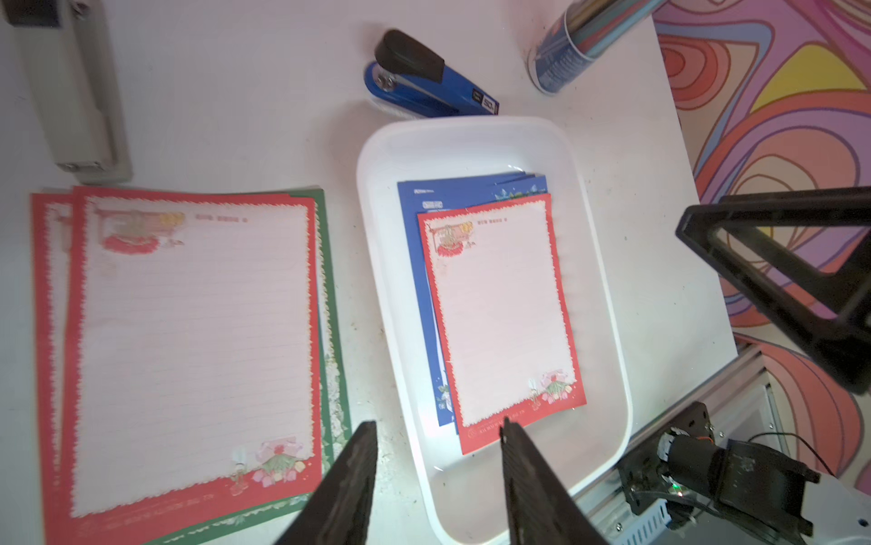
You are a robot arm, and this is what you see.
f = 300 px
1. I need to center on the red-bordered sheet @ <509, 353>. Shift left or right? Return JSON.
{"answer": "right"}
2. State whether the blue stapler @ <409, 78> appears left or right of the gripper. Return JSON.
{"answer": "left"}
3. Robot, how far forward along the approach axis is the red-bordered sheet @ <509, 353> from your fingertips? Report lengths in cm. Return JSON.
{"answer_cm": 22}
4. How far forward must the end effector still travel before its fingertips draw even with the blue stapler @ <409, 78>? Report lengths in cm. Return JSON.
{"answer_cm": 29}
